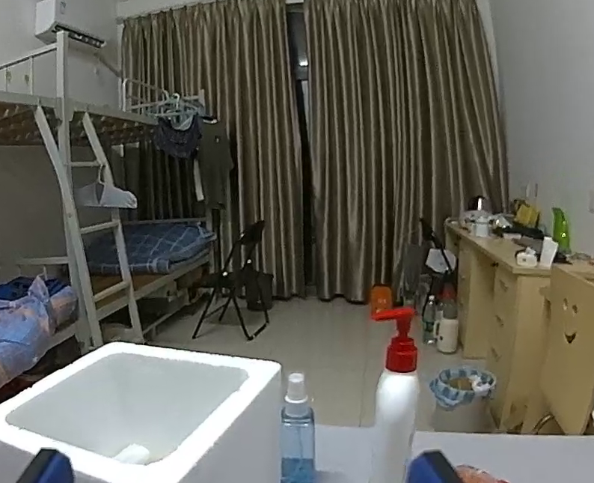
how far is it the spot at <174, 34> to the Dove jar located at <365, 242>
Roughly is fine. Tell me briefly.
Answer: The camera can't see the Dove jar from here.
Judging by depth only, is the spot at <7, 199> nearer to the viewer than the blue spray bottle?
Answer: No
